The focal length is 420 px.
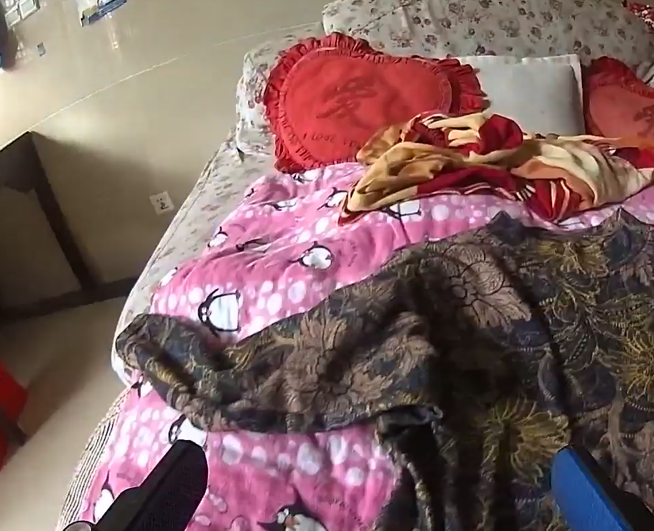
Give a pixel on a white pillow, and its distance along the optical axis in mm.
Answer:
[526, 83], 750 mm

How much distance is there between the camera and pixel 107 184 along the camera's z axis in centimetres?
140.9

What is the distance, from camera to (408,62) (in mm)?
772

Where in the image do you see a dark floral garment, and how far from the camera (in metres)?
(553,380), 0.286 metres

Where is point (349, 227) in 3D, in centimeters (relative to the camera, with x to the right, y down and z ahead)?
(2.4, -4.3, 46.1)

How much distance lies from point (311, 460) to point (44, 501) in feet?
3.741

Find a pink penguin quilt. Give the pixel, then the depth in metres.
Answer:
(277, 501), 0.255 metres

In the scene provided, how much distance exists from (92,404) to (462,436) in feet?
4.173

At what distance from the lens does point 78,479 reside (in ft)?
1.096

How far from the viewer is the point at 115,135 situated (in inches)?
51.38

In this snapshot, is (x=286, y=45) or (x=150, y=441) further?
(x=286, y=45)

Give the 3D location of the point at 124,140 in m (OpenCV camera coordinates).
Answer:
(-0.726, -0.467, 1.319)

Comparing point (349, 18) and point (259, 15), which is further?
point (259, 15)

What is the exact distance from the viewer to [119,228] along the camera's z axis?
59.82 inches

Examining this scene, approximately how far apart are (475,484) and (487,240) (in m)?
0.224

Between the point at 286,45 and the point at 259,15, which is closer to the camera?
the point at 286,45

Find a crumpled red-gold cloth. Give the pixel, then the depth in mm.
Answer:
(506, 164), 469 mm

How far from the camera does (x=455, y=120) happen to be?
1.646ft

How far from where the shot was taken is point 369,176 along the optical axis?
489mm

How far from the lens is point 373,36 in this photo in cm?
85.7

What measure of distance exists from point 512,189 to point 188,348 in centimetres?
38.5
